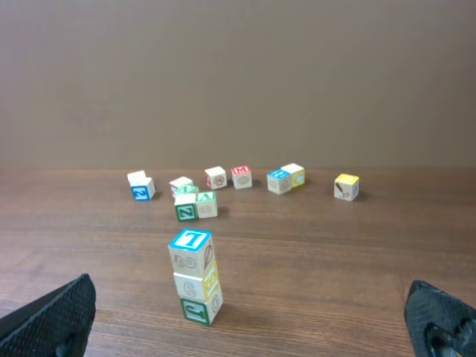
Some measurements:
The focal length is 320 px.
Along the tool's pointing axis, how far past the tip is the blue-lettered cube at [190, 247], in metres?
0.158m
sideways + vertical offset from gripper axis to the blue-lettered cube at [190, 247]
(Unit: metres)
0.053m to the left, then 0.101m down
